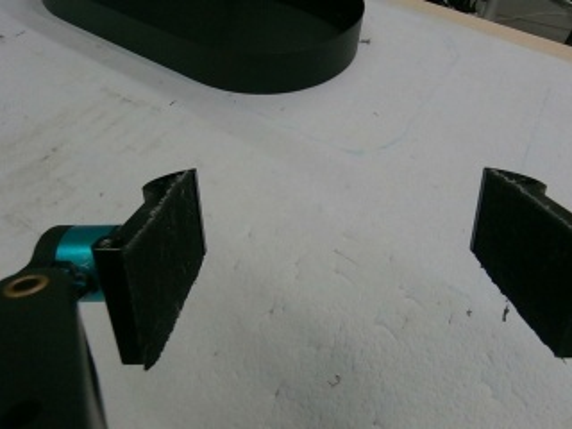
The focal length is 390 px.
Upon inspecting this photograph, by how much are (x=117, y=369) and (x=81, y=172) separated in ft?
0.372

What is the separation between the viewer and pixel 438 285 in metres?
0.173

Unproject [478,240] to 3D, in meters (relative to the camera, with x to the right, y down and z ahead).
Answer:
(0.055, 0.007, 0.107)

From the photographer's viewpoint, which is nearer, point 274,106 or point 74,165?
point 74,165

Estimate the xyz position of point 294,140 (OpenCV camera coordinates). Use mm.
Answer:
(5, -44, 233)

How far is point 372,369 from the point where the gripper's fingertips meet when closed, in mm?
69

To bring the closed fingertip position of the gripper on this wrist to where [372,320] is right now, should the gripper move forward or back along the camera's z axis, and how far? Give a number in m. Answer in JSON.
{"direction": "forward", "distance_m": 0.051}

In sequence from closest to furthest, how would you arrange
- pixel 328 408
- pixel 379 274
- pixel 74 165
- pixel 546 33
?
pixel 328 408
pixel 379 274
pixel 74 165
pixel 546 33

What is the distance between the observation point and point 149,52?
0.914 feet

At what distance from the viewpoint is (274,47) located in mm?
298

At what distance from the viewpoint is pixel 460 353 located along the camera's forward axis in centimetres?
15.4

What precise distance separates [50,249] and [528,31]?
2055 mm

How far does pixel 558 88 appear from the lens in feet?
0.891

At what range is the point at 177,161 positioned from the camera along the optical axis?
0.725 ft

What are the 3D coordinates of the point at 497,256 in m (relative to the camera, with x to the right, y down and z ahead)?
(0.055, 0.011, 0.097)

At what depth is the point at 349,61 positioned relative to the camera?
281 millimetres

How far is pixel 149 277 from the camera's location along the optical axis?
8.1 cm

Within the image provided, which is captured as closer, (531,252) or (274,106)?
(531,252)

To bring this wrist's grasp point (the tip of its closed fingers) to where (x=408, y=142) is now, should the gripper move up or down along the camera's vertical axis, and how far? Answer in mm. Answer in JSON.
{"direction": "up", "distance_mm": 51}

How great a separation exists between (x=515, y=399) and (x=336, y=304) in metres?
0.077

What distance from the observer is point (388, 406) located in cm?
14.2

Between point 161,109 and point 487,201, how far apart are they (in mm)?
208

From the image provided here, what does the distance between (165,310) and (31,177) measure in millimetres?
170

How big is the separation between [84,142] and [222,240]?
0.110m

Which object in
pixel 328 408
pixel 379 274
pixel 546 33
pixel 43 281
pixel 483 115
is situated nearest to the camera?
pixel 43 281

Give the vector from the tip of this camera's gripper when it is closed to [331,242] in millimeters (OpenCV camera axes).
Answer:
(7, 7, 76)
